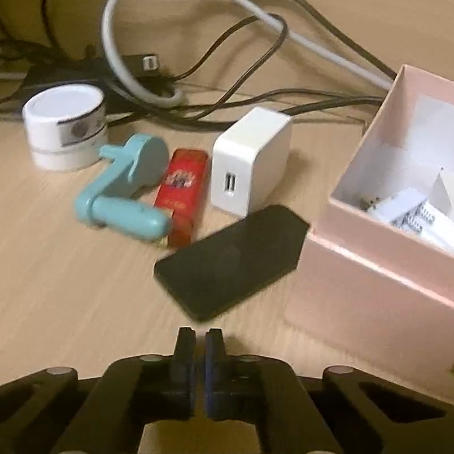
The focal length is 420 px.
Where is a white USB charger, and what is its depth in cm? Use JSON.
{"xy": [250, 169], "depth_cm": 20.0}
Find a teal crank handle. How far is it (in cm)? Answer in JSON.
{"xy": [127, 217], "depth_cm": 19.7}
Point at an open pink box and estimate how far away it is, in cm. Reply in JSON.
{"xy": [445, 298], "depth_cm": 11.7}
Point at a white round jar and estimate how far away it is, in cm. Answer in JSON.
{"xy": [64, 126], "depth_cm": 23.3}
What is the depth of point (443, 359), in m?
0.130
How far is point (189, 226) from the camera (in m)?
0.211
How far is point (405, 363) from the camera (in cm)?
14.4
